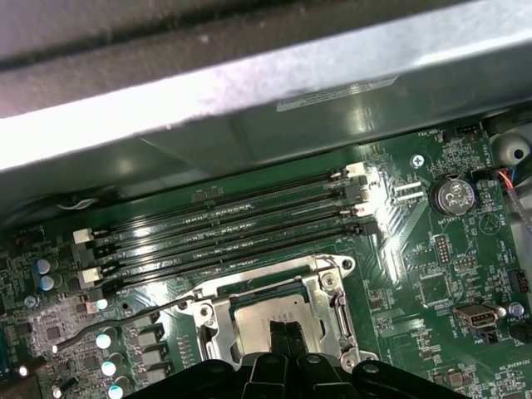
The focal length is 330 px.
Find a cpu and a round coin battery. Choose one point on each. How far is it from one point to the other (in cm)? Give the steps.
Cpu: pixel (249, 325), depth ≈ 17.6 cm
Round coin battery: pixel (453, 195), depth ≈ 17.9 cm
Gap across the image ≈ 13.1 cm
Depth gap = 17.9 − 17.6 = 0.3 cm
Straight-line distance = √(gap across the image² + depth gap²) = √(13.1² + 0.3²) = 13.1 cm
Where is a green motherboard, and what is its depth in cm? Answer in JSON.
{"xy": [432, 274], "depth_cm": 18.4}
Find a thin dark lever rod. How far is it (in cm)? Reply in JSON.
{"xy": [125, 320], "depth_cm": 18.1}
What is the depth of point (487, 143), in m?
0.185
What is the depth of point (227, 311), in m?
0.171
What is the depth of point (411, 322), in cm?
18.4
